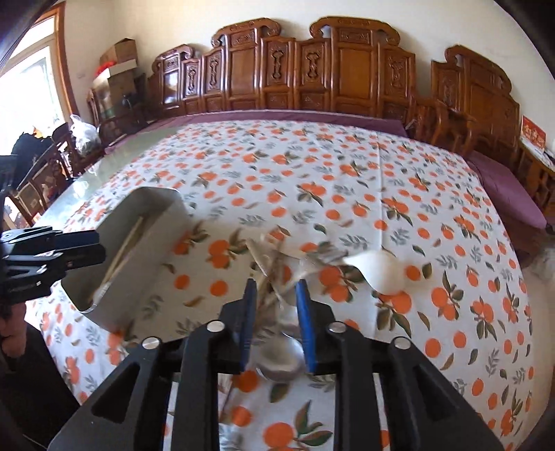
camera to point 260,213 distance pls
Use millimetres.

I'd estimate 305 mm.

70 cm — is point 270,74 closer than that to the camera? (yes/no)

No.

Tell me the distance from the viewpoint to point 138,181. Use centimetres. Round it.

43 cm or so.

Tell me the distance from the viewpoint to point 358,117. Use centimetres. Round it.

The depth is 97 cm.

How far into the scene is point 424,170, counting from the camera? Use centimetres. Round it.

37 cm, roughly.

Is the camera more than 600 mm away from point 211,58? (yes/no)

Yes.

